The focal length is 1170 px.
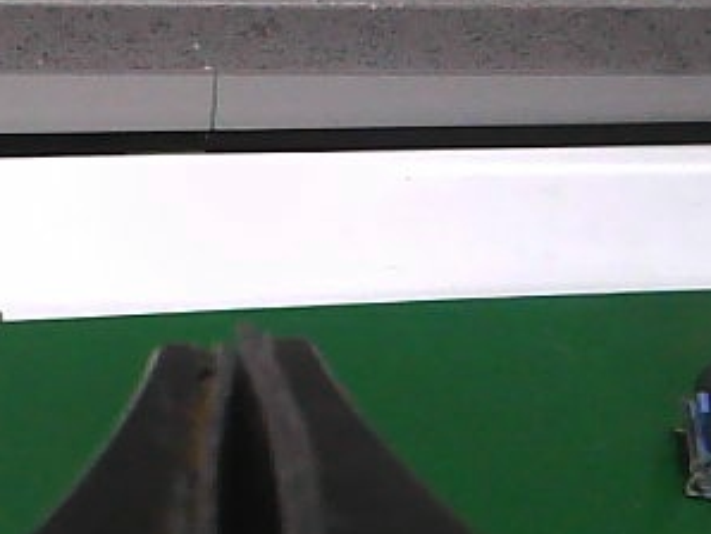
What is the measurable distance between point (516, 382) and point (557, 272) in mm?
159

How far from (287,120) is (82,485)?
0.548 meters

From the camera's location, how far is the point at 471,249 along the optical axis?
594 millimetres

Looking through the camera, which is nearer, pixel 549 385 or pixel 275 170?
pixel 549 385

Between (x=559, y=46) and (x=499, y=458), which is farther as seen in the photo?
(x=559, y=46)

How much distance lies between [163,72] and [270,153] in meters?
0.080

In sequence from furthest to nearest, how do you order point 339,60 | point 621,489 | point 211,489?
point 339,60
point 621,489
point 211,489

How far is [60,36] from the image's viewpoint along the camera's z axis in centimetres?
54.8

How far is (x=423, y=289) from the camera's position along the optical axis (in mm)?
568

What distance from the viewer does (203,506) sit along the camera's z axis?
8.4 centimetres

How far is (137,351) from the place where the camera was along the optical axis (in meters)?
0.425

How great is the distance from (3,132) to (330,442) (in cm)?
54.0

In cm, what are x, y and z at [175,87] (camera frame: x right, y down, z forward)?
(-9.2, -9.2, 59.3)

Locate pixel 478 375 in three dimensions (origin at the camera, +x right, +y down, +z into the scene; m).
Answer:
(0.044, 0.039, 0.439)

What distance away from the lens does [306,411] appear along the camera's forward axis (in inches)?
3.97

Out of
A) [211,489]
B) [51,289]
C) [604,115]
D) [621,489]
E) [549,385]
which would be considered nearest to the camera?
[211,489]

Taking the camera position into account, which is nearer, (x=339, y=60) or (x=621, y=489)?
(x=621, y=489)

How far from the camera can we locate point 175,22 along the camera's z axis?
554 mm

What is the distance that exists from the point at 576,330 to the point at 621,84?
0.230 metres

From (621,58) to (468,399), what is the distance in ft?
0.869

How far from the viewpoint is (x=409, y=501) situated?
0.086m

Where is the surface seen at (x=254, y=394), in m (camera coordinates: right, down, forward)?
(-0.009, 0.011, 0.105)

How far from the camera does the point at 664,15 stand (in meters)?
0.605
